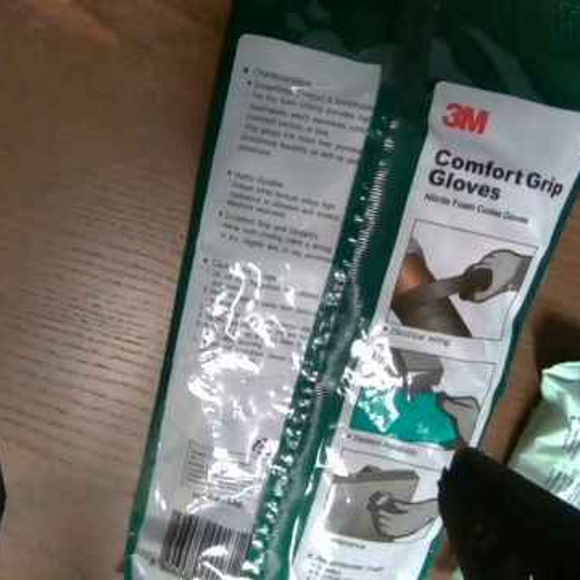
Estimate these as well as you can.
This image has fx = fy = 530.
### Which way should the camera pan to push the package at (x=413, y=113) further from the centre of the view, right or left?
left

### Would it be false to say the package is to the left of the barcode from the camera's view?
yes

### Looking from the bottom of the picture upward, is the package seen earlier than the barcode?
no

